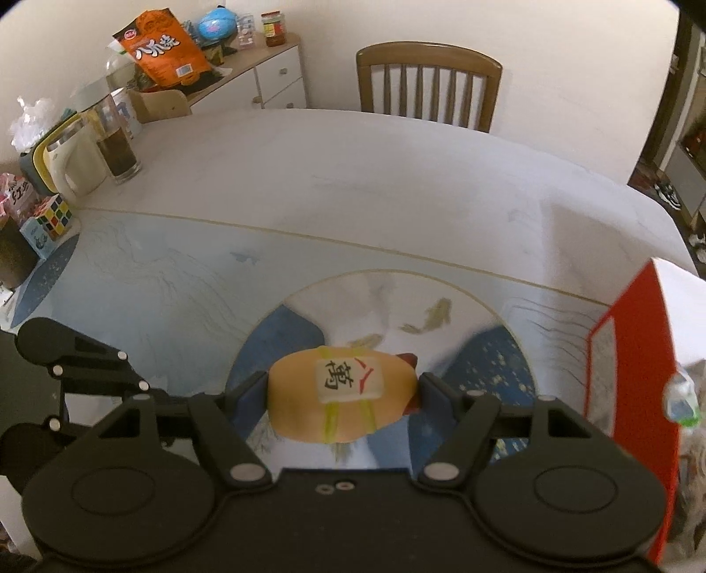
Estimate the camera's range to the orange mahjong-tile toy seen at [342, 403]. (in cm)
11.9
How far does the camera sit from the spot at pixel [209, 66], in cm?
57.7
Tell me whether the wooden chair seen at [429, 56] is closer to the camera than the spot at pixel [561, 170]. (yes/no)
no
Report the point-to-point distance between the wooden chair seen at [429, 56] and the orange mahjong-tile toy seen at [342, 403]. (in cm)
106.1
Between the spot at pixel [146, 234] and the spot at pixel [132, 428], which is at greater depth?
spot at pixel [146, 234]
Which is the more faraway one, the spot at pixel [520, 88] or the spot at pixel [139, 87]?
spot at pixel [520, 88]
